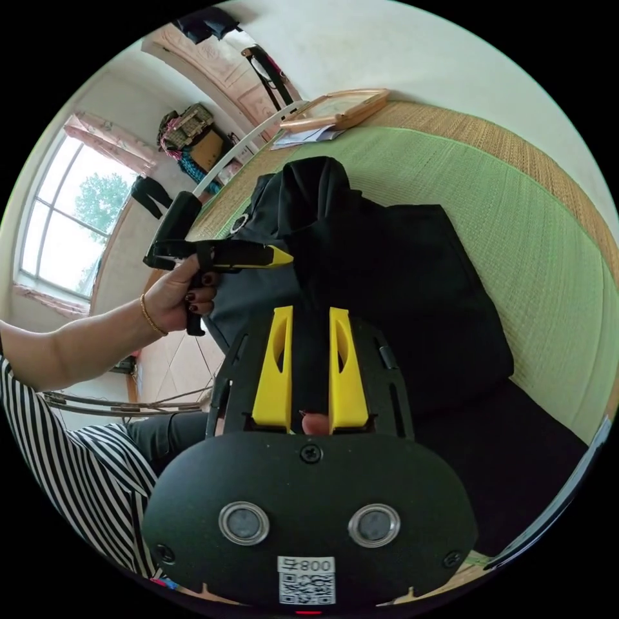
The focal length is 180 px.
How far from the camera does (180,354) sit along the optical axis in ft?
5.512

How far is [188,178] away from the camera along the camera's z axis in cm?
206.9

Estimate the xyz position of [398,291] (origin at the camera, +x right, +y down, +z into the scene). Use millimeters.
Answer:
(135, -38, 265)

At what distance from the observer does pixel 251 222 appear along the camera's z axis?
467mm

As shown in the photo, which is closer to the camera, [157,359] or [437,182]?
[437,182]

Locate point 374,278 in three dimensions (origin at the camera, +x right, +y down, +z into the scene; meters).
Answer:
(0.102, -0.059, 0.284)

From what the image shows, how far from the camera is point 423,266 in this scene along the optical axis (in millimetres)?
260

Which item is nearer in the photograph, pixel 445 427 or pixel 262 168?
pixel 445 427

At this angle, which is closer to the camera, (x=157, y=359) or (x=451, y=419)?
(x=451, y=419)

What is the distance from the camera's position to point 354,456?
4.4 centimetres

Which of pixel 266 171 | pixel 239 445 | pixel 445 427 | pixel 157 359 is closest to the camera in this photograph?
pixel 239 445

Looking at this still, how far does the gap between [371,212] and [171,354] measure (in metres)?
2.476

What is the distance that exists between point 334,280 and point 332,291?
0.020 meters

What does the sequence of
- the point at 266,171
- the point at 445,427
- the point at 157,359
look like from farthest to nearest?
1. the point at 157,359
2. the point at 266,171
3. the point at 445,427

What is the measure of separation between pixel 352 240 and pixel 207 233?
643 millimetres

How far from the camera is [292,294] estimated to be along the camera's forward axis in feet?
1.099

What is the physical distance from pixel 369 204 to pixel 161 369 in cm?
283.0

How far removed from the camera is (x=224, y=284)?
44.5cm

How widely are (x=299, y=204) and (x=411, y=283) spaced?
0.952ft

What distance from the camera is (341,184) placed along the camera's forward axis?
32.3cm

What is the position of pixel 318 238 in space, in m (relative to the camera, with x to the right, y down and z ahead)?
(0.011, -0.142, 0.319)

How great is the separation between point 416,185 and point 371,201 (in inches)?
5.08

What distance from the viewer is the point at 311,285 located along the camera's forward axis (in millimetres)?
320
